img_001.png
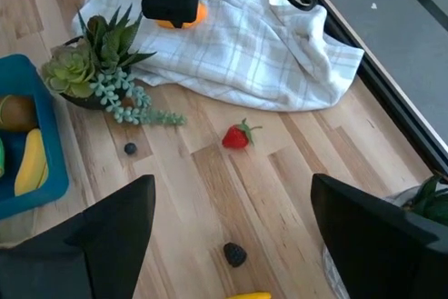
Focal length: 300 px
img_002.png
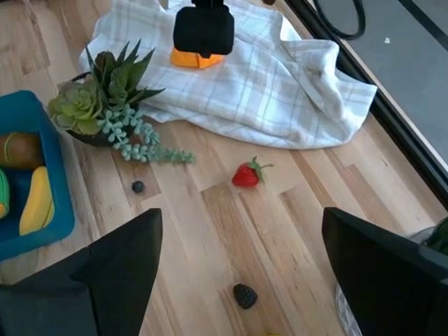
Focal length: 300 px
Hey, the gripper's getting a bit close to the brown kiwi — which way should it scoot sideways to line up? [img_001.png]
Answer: left
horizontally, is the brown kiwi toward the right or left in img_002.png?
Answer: left
